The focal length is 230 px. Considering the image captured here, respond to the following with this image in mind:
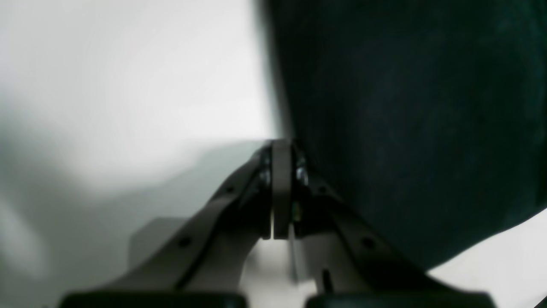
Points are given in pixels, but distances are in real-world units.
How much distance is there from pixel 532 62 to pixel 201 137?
21.1cm

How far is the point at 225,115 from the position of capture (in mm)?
137

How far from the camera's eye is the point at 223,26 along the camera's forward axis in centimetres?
13.5

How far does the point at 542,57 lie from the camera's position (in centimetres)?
14.3

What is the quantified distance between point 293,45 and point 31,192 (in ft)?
0.558

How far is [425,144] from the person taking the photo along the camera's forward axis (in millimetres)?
140

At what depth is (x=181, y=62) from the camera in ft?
0.442

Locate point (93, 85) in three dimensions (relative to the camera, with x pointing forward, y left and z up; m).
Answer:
(0.130, 0.105, 0.040)

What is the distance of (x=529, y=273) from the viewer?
14.7 centimetres

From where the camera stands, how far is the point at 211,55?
135 millimetres

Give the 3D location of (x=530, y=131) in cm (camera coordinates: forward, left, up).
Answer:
(14.4, -16.0, 1.6)

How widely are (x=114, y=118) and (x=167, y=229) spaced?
0.071 m

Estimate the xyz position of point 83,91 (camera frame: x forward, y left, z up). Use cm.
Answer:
(13.0, 11.0, 3.7)

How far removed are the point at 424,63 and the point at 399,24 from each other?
0.091 feet

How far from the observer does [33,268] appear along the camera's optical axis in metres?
0.131

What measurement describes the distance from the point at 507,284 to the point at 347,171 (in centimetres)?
13.5

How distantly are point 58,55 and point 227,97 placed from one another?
3.77 inches

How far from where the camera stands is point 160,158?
0.135 metres
